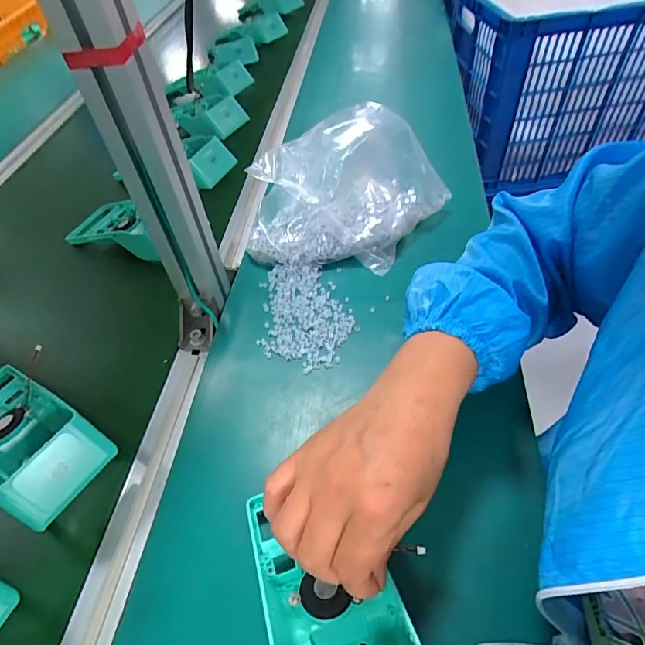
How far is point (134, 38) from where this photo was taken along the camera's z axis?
28.9cm

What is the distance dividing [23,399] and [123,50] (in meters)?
0.312

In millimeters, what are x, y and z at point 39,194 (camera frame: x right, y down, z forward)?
(-407, -184, 630)

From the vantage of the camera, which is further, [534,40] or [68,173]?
[534,40]

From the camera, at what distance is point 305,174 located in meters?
0.501

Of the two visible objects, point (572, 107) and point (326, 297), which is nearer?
point (326, 297)

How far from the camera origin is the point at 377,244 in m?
0.516

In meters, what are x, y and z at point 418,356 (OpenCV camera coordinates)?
(0.062, 0.022, 0.283)

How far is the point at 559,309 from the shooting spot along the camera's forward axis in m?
0.360

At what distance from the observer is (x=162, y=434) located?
0.395 m

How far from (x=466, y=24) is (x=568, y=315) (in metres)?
1.058

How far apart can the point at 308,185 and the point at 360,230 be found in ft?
0.254

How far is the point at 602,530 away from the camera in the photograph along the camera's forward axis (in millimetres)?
204

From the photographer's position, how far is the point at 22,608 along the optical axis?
0.315 m

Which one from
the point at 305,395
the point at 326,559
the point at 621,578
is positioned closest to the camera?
the point at 621,578

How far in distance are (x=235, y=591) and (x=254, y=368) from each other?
186mm

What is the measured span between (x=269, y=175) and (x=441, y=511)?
0.406 m

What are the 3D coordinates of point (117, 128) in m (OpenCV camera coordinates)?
(-0.147, -0.139, 0.314)

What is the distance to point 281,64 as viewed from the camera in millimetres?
968

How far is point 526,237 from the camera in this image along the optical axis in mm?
334

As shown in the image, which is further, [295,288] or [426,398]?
[295,288]

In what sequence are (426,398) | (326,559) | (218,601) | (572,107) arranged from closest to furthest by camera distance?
(326,559) < (426,398) < (218,601) < (572,107)

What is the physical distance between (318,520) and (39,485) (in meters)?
0.226
